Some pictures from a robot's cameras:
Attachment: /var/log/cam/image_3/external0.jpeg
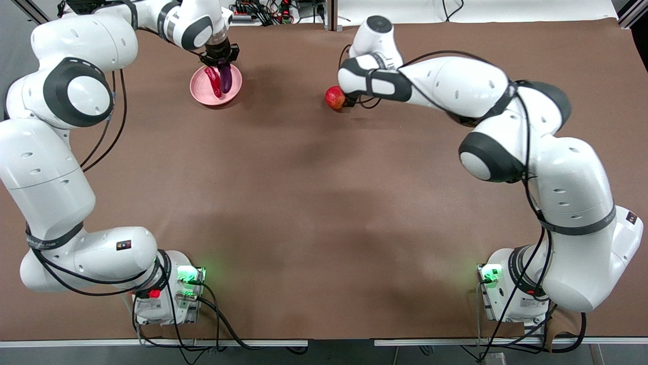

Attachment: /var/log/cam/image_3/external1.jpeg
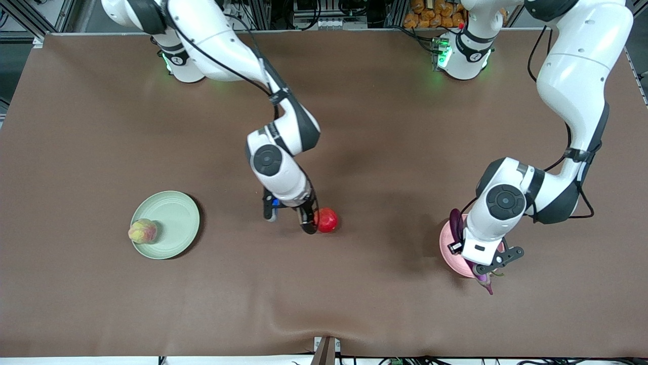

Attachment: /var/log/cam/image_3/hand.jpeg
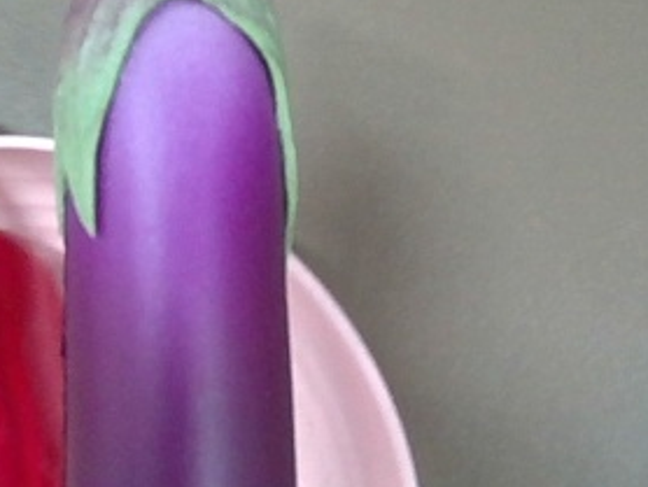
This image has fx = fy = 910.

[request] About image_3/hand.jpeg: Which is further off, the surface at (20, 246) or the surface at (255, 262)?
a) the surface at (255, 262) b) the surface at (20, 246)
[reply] b) the surface at (20, 246)
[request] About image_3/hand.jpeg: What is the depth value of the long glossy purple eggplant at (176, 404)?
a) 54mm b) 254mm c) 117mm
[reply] c) 117mm
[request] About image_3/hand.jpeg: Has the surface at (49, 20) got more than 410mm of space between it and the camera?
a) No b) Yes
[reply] a) No
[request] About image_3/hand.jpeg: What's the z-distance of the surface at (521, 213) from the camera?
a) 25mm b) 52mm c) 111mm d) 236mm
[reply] d) 236mm
